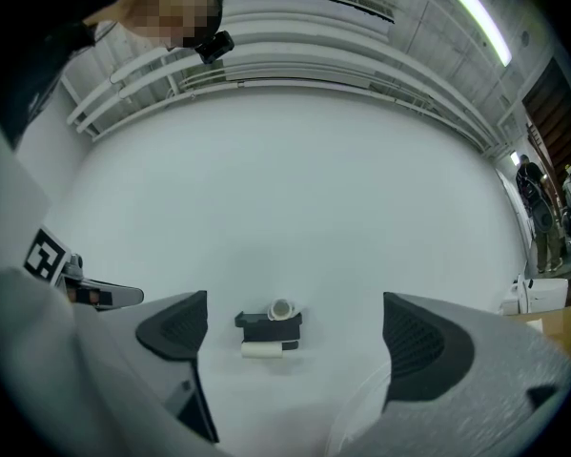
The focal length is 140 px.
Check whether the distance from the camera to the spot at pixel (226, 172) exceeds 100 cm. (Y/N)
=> N
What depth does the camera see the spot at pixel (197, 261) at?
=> I'd estimate 42.6 cm.
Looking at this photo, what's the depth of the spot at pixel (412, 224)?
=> Its depth is about 49.5 cm.
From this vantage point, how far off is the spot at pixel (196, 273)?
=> Depth: 41.3 cm.
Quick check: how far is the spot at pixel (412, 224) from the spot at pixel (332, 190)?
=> Estimated: 38.4 cm.
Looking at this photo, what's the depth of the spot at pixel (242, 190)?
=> Roughly 52.9 cm.
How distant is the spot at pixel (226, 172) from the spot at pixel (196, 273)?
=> Roughly 41.4 cm in a straight line.
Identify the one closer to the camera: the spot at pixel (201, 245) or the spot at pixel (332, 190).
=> The spot at pixel (201, 245) sits closer.
